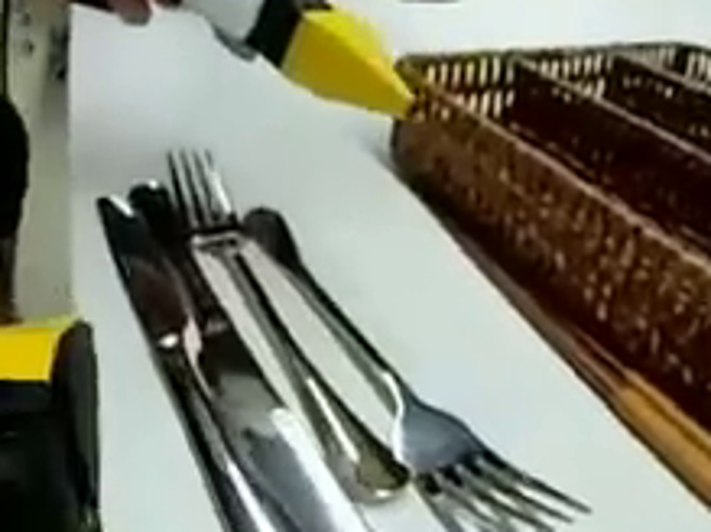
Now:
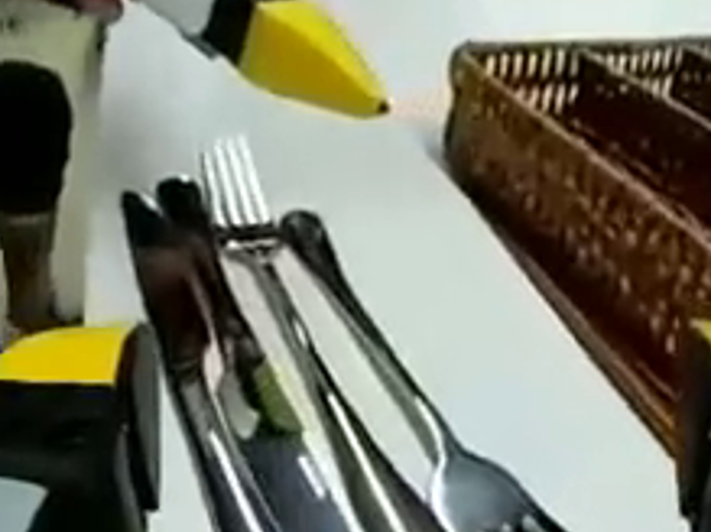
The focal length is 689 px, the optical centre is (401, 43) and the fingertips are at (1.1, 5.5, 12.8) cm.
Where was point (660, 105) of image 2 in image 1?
[590, 104]
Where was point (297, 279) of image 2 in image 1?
[263, 266]
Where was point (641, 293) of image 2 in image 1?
[573, 266]
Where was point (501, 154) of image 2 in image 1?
[444, 152]
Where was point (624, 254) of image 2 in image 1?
[556, 233]
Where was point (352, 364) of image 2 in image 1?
[316, 336]
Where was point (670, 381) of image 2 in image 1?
[604, 342]
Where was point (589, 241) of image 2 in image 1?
[525, 224]
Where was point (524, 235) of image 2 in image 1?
[466, 222]
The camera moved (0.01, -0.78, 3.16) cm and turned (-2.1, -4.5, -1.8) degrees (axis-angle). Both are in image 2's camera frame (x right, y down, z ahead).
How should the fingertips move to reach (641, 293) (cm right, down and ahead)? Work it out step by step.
Same point in image 1: (573, 266)
Lens distortion: too large to triangulate
Depth ≈ 21.6 cm
Right of the camera ≈ 8.3 cm
Down from the camera ≈ 8.6 cm
Offset = (right, down, depth) − fingertips = (8.3, 8.6, 21.6) − (1.1, 5.5, 12.8) = (7.2, 3.1, 8.8) cm
Between the fingers? no
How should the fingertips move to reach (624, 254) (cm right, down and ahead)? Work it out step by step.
Same point in image 1: (556, 233)
Lens distortion: too large to triangulate
Depth ≈ 22.5 cm
Right of the camera ≈ 7.9 cm
Down from the camera ≈ 7.4 cm
Offset = (right, down, depth) − fingertips = (7.9, 7.4, 22.5) − (1.1, 5.5, 12.8) = (6.8, 1.9, 9.7) cm
Between the fingers? no
